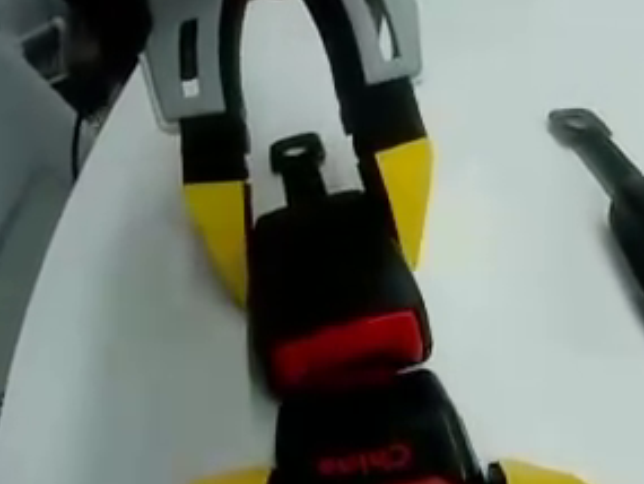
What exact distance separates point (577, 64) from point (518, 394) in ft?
0.843

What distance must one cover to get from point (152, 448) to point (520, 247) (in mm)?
150

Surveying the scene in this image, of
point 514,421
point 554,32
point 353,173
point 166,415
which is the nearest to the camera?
point 514,421

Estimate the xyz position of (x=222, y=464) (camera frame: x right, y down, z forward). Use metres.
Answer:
(-0.031, 0.066, 0.132)

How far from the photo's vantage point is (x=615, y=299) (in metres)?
0.145

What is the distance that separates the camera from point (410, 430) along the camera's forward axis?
0.371 feet

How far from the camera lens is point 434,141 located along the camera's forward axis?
234 mm

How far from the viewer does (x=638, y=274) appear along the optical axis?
14.8 centimetres

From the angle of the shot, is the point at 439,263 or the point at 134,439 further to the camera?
the point at 439,263

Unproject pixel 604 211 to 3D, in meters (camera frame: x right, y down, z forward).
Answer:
(0.118, -0.014, 0.177)

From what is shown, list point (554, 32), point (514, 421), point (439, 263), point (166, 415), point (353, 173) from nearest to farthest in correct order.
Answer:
1. point (514, 421)
2. point (166, 415)
3. point (439, 263)
4. point (353, 173)
5. point (554, 32)

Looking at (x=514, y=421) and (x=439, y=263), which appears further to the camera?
(x=439, y=263)

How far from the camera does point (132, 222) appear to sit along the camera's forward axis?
232mm

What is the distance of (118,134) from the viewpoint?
317 millimetres

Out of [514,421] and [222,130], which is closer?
[514,421]

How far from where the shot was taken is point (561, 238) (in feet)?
0.561

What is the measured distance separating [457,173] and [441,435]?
0.134m

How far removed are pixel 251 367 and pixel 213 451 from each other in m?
0.032

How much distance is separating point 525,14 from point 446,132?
0.228 meters

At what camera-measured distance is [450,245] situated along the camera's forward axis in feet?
0.589

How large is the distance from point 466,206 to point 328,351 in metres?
0.098

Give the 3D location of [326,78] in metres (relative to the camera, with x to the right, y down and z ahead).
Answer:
(0.002, -0.111, 0.312)

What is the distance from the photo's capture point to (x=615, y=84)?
0.256 m
